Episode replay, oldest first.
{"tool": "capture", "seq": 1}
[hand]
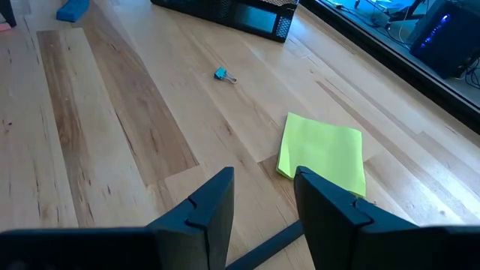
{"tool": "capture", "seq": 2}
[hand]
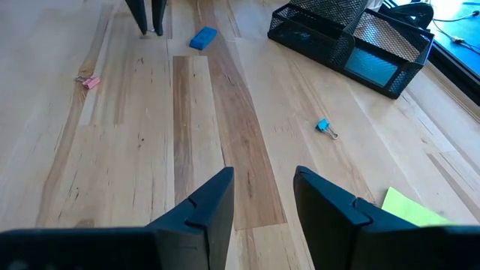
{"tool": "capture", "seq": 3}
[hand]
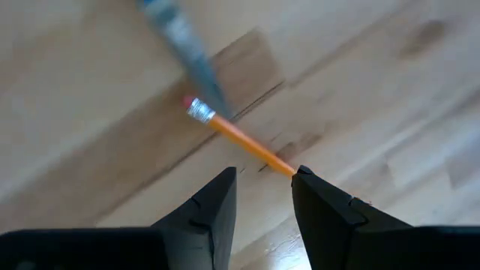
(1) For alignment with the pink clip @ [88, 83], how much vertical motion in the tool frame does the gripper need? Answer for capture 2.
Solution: 0.017 m up
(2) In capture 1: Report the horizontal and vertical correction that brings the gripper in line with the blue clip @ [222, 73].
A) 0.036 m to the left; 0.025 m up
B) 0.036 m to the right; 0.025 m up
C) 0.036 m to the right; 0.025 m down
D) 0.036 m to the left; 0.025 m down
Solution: A
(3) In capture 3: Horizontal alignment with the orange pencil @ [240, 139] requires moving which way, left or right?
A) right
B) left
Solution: B
